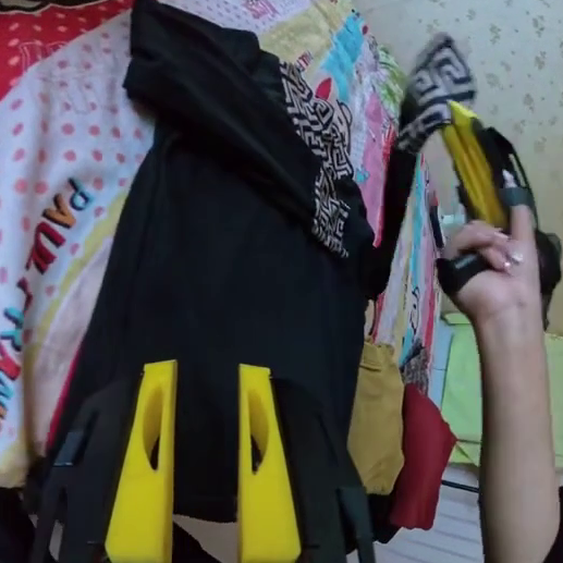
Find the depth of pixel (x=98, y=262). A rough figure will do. roughly 19 centimetres
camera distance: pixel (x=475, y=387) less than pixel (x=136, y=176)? nope
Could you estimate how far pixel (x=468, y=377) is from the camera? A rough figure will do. roughly 173 centimetres
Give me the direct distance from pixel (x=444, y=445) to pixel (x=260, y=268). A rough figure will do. roughly 68 centimetres
